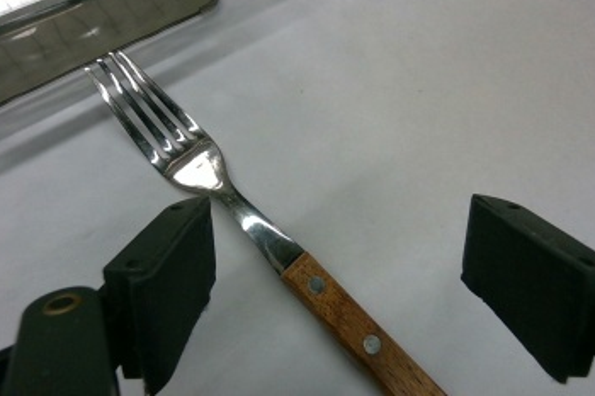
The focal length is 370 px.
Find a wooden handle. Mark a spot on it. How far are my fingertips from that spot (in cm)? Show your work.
Where the fingertips would meet: at (344, 213), depth ≈ 11.2 cm
Wooden handle: at (400, 374), depth ≈ 12.1 cm
Forward = object depth - fingertip depth = 12.1 - 11.2 = 0.9 cm
Right of the fingertips ≈ 1.9 cm
Down from the fingertips ≈ 5.4 cm
Straight-line distance = √(forward² + right² + down²) = √(0.9² + 1.9² + 5.4²) = 5.8 cm
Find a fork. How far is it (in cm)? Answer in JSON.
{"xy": [174, 143], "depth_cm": 14.4}
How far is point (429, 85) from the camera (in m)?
0.174
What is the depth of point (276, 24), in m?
0.173
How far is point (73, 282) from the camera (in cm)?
12.5
